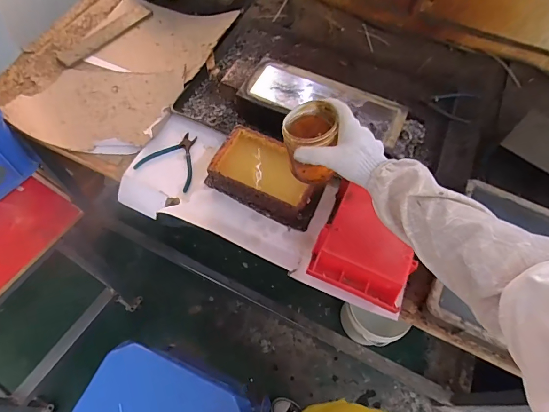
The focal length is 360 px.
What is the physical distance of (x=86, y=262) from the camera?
4.365 ft

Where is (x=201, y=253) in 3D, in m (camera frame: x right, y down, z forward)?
(-0.307, 0.199, 1.494)

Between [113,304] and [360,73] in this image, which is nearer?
[360,73]

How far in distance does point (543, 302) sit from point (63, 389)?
138.3 cm

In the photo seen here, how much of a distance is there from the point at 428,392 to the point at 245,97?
1.117 metres

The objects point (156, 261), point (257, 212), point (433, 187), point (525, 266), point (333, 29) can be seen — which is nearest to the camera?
point (525, 266)

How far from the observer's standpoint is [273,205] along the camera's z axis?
694 millimetres

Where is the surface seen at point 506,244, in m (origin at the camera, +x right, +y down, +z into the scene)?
(0.235, 0.039, 0.381)

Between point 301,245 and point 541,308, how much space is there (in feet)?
1.371

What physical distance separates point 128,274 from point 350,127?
1.160m

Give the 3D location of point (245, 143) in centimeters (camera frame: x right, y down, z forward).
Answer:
(-6.4, -13.3, 76.7)

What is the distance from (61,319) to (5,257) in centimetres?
77.3

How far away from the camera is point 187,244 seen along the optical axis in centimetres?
148.2

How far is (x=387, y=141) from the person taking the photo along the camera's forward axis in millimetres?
743

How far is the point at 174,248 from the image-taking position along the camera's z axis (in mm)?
1414

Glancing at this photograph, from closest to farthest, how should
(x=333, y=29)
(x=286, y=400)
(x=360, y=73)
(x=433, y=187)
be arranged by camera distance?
(x=433, y=187) → (x=360, y=73) → (x=333, y=29) → (x=286, y=400)

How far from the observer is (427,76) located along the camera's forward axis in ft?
3.221

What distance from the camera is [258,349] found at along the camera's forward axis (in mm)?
1356

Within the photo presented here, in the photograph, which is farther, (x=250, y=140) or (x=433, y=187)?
(x=250, y=140)

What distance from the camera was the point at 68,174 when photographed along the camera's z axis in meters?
1.275

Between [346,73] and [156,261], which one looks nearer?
[346,73]

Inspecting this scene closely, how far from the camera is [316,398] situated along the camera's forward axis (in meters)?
1.292

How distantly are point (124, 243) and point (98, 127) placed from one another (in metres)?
0.661
